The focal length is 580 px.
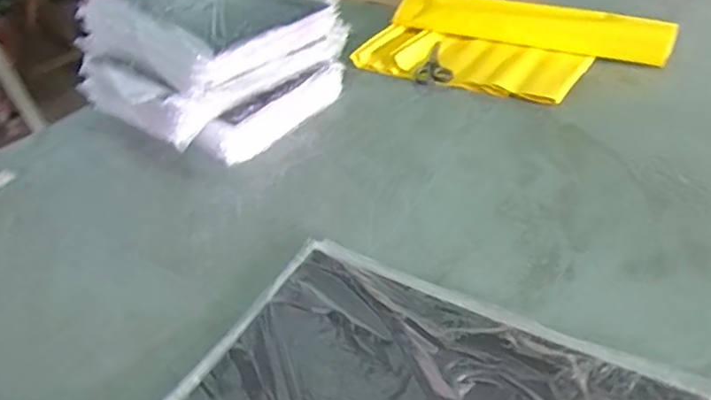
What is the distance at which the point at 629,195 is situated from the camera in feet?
2.71

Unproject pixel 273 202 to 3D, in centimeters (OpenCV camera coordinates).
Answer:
(-12.4, 0.3, 87.1)

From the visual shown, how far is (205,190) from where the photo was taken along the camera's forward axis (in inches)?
36.08

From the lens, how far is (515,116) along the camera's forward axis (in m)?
1.03

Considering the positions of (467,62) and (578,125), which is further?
(467,62)

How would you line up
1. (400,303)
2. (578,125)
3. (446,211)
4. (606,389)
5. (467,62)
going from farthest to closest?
(467,62), (578,125), (446,211), (400,303), (606,389)

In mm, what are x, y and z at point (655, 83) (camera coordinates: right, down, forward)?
(571, -222, 1082)

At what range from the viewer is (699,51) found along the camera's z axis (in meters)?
1.16

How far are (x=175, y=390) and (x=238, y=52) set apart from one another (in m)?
0.52

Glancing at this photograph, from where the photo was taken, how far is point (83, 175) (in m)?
0.95

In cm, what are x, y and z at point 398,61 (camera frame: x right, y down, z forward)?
(9.1, -29.2, 119.7)

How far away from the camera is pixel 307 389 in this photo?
60.5cm

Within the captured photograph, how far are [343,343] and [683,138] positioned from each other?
26.16 inches

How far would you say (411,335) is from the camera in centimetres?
64.5

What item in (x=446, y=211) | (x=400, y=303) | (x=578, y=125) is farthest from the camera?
(x=578, y=125)

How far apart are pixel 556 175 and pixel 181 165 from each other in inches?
23.20

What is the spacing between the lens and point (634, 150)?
0.91 m

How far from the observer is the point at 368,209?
33.69 inches

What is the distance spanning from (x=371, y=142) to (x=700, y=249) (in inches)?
19.71

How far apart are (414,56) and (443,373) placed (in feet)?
2.55

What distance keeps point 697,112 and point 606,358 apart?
58.3 cm

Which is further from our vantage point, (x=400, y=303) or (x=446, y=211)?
(x=446, y=211)

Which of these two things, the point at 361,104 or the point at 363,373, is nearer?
the point at 363,373
